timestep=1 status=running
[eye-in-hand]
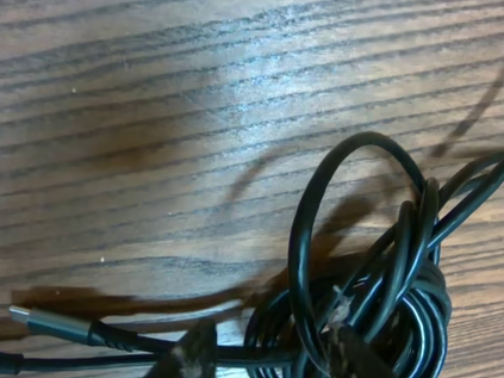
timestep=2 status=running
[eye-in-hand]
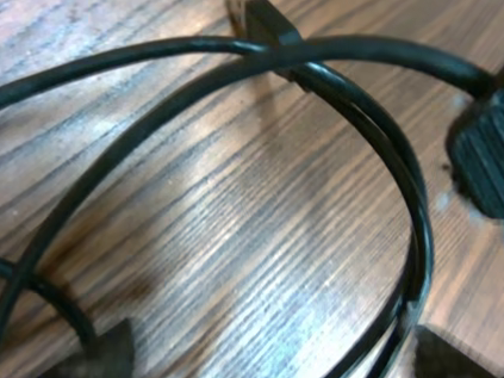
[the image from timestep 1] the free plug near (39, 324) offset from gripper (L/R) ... Left 0.081 m
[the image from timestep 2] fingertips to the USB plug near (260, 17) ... 0.099 m
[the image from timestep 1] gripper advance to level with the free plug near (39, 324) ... 0.029 m
